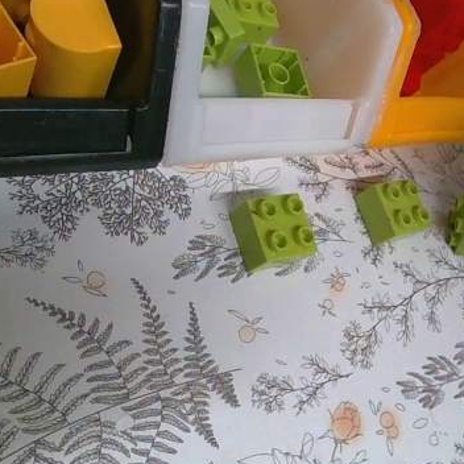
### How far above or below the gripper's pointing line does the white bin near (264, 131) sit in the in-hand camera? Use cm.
Target offset 0.8 centimeters up.

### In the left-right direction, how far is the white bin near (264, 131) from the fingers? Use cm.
It comes to 1.4 centimeters right.

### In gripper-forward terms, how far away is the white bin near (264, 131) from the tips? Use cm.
16.4 centimeters along the approach axis.

